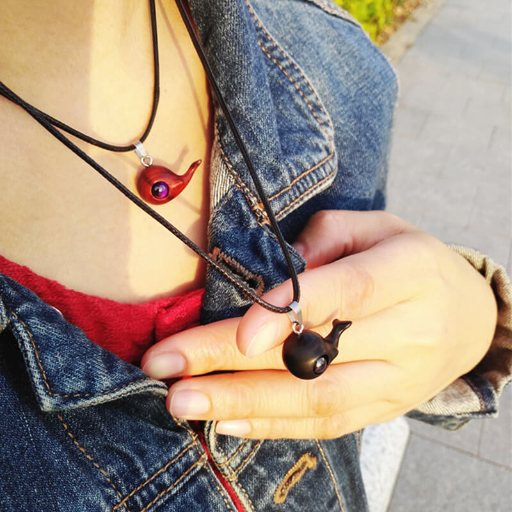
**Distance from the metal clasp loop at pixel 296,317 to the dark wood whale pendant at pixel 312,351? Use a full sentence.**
From the dark wood whale pendant at pixel 312,351 to the metal clasp loop at pixel 296,317 it is 1.3 cm.

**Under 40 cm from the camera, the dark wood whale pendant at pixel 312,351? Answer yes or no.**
Yes.

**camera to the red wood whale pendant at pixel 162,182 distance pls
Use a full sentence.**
The camera depth at the red wood whale pendant at pixel 162,182 is 24.2 cm.

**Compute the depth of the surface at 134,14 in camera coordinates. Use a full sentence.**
Seen from the camera, the surface at 134,14 lies at a depth of 24.4 cm.

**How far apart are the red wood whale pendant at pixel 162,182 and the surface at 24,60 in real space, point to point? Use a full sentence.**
A string stretched from the red wood whale pendant at pixel 162,182 to the surface at 24,60 would measure 5.9 cm.

